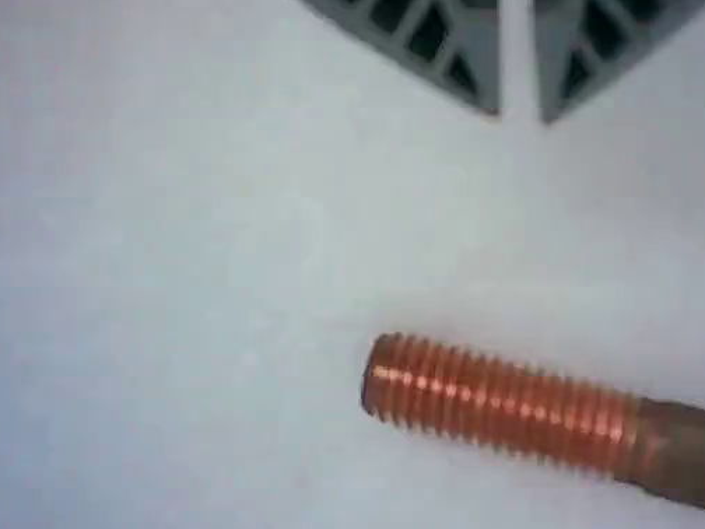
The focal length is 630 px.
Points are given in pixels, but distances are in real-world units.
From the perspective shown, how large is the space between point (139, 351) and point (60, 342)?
0.019m

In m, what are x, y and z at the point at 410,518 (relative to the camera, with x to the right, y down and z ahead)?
(0.014, 0.063, 0.160)

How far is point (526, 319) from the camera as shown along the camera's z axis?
169 millimetres

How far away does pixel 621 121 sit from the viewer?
0.577 feet

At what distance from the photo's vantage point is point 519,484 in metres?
0.164

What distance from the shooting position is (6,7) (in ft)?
0.516

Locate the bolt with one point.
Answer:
[547,419]

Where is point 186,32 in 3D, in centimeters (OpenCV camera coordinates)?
(-4.4, -6.1, 16.3)

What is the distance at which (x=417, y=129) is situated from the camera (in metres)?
0.169

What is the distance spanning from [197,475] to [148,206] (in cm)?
6.8

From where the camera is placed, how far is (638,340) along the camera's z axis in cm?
17.2

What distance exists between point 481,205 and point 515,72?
3.8cm

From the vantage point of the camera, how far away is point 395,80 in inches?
6.65

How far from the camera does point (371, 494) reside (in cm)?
15.9

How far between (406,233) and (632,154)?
0.067 meters
